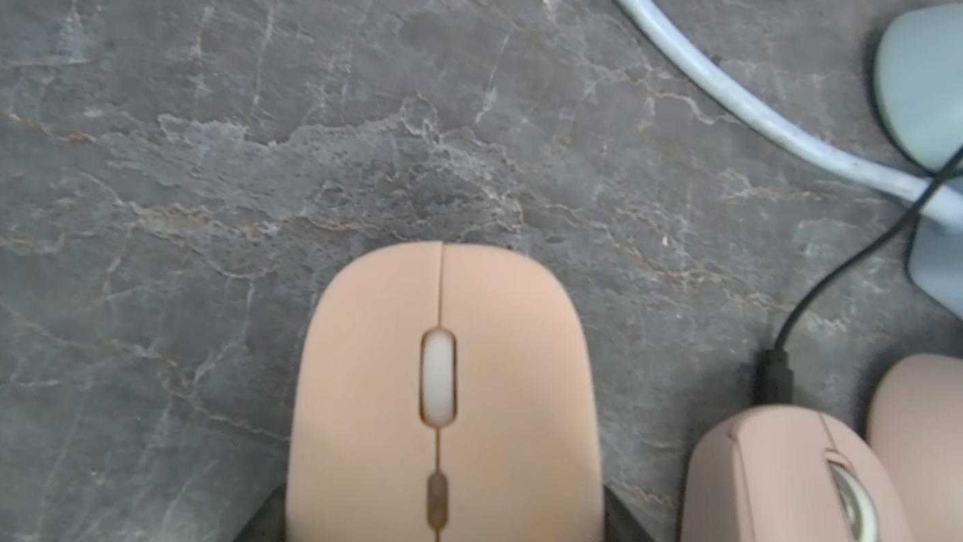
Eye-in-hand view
What is the distance between the camera and the peach wireless mouse @ (x=445, y=526)? Roughly 2.9 inches.
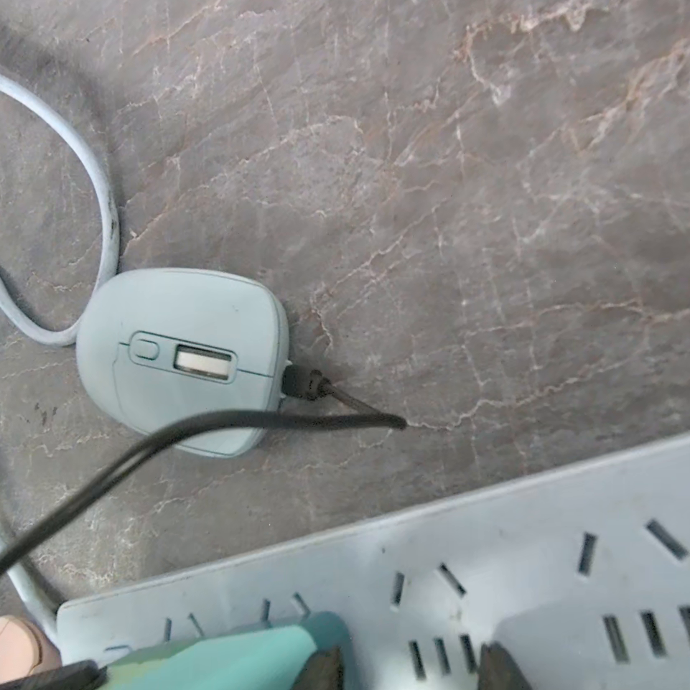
What is the distance between the camera and the wireless mouse @ (x=182, y=349)? Roughly 6.1 inches.
